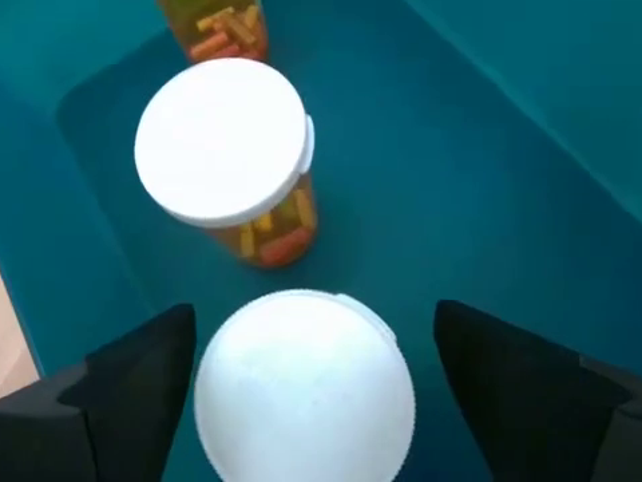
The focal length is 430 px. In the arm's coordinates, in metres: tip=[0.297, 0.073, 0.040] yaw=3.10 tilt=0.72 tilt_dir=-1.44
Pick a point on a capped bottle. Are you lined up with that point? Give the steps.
Capped bottle: pixel (301, 388)
Where the gripper would land if lowered straight down: (312, 321)
Gap right in the image: about -0.001 m
Gap up in the image: about -0.017 m
Image right, in the arm's axes = (cos(yaw), sin(yaw)) = (cos(3.10), sin(3.10)) = (-0.999, 0.042)
Image up, in the arm's axes = (-sin(yaw), cos(yaw)) = (-0.042, -0.999)
Move = gap right * image right + gap up * image up = -0.001 * (-0.999, 0.042) + (-0.017) * (-0.042, -0.999) = (0.002, 0.017) m
New position = tip + move = (0.297, 0.073) + (0.002, 0.017) = (0.299, 0.090) m
Distance to move = sqrt(0.002^2 + 0.017^2) = 0.017 m
Lined up (within 0.02 m)? 0.017 < 0.02, so yes
